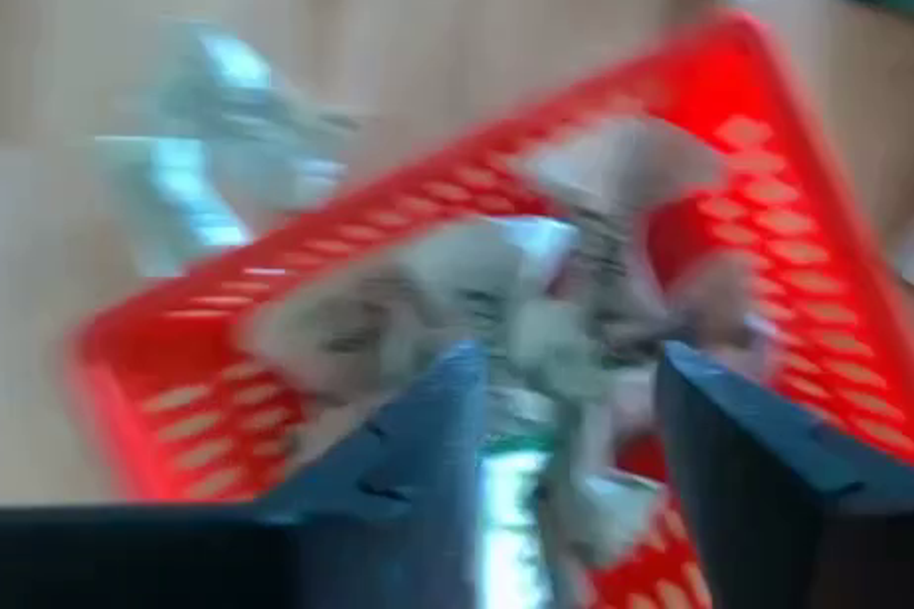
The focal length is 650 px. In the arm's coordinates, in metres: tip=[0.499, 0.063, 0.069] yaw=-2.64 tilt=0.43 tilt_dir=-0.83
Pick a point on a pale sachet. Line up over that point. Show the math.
Pale sachet: at (556, 493)
Going straight down, the gripper lands at: (580, 344)
Error right in the image ≈ -0.005 m
Error up in the image ≈ -0.034 m
Image right, in the arm's axes = (cos(yaw), sin(yaw)) = (cos(-2.64), sin(-2.64)) = (-0.877, -0.481)
Image up, in the arm's axes = (-sin(yaw), cos(yaw)) = (0.481, -0.877)
Move = error right × image right + error up × image up = -0.005 × (-0.877, -0.481) + (-0.034) × (0.481, -0.877) = (-0.012, 0.032) m
New position = tip + move = (0.499, 0.063) + (-0.012, 0.032) = (0.487, 0.095) m
Length of the move = √((-0.012)² + 0.032²) = 0.034 m
Already lined up (within 0.02 m)? 0.034 ≥ 0.02, so no
